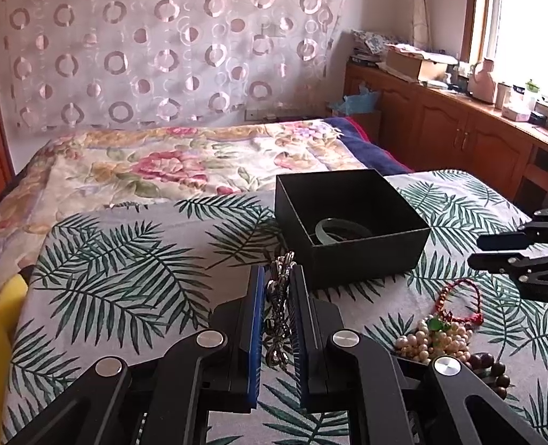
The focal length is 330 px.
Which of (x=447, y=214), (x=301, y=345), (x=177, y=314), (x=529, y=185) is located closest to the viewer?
(x=301, y=345)

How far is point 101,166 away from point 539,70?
2.248m

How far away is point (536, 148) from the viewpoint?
1029mm

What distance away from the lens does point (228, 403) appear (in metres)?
0.070

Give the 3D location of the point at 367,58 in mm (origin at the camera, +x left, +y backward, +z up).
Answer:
(-661, -2026, 1133)

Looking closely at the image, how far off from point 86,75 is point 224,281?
6.473 feet

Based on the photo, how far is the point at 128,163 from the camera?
1.146 m

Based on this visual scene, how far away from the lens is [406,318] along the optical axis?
27.9 cm

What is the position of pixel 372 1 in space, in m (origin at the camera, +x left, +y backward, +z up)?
(-0.732, -1.947, 1.614)

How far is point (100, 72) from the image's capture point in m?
1.666

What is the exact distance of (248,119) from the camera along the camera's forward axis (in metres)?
2.195

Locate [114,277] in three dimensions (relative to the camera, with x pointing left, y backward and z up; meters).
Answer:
(0.159, -0.300, -0.058)

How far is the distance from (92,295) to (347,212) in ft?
0.995

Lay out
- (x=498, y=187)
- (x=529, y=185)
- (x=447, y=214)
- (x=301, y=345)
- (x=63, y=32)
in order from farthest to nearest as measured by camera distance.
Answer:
1. (x=63, y=32)
2. (x=498, y=187)
3. (x=529, y=185)
4. (x=447, y=214)
5. (x=301, y=345)

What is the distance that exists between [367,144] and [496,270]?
122.4 cm

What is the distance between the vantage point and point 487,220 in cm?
41.4

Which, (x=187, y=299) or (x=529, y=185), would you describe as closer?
(x=187, y=299)

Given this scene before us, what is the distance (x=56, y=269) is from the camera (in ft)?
0.968

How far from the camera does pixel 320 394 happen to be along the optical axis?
6.9cm

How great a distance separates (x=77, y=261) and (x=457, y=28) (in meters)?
2.299

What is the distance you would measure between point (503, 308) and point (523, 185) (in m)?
1.254

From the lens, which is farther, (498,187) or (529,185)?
(498,187)

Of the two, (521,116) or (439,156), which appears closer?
(521,116)
